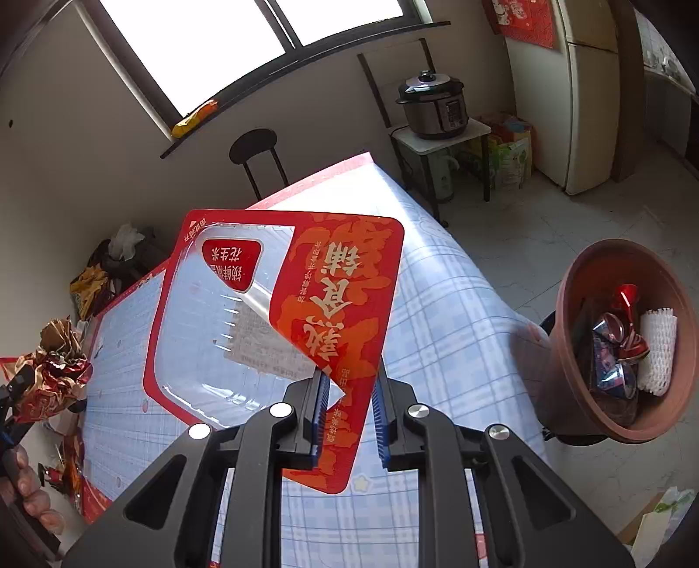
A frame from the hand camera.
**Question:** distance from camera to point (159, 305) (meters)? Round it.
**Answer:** Estimated at 0.13 m.

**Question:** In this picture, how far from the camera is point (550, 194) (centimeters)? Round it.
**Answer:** Roughly 108 cm.

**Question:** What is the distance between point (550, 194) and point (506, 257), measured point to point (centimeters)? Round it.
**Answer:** It comes to 56 cm.

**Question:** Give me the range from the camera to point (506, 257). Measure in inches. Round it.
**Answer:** It's roughly 40 in from the lens.

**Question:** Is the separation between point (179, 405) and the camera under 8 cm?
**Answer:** nope

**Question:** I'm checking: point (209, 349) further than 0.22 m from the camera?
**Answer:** nope

